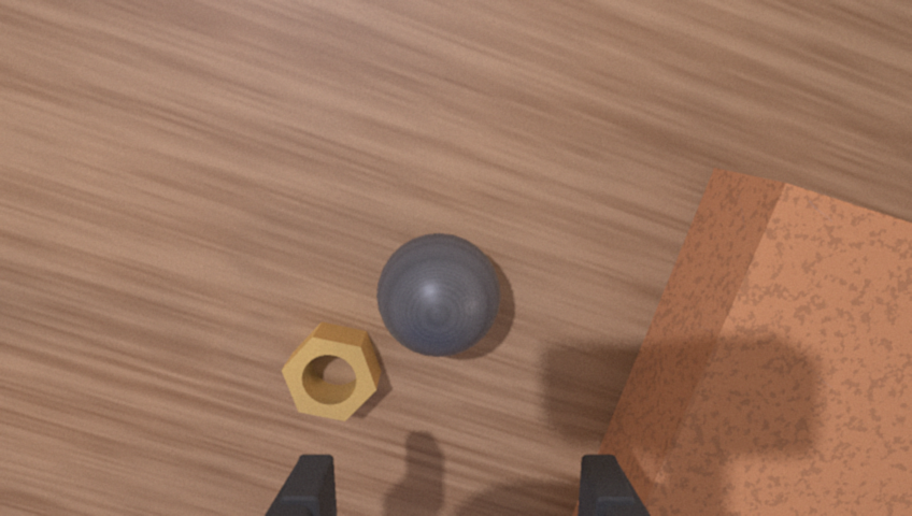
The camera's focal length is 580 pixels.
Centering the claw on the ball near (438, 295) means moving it 0.5 centimeters to the left and 3.6 centimeters up.
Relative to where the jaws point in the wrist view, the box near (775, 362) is 1.9 centimeters up.
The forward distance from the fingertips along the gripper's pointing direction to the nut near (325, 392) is 5.9 centimeters.
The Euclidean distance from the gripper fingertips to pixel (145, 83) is 14.4 centimeters.
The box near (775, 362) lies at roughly 15.1 centimeters from the camera.
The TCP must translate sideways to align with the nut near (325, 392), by 4.3 centimeters to the left.
